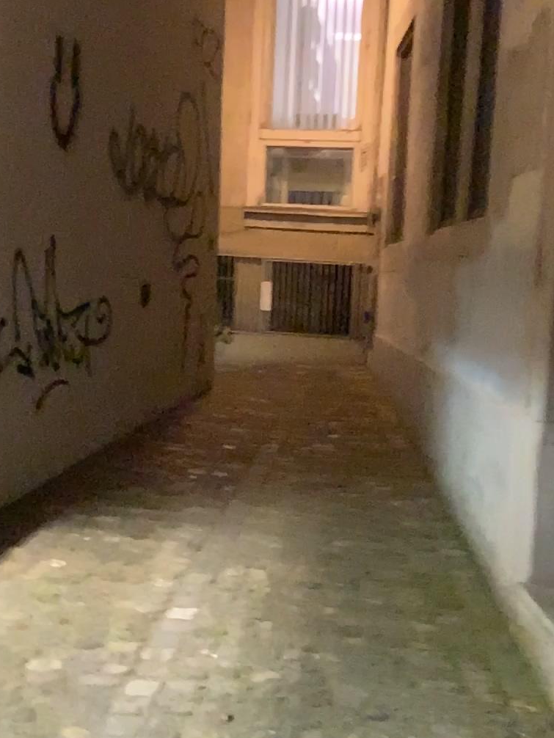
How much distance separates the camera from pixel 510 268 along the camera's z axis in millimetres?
4063

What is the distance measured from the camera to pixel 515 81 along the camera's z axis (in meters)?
4.57

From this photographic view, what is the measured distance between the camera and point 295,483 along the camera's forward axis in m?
4.98

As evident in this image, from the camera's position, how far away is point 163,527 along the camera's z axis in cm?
428

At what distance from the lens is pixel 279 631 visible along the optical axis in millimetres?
3321

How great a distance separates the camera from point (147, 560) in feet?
12.8

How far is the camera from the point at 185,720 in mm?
2740

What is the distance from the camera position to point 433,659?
315 cm
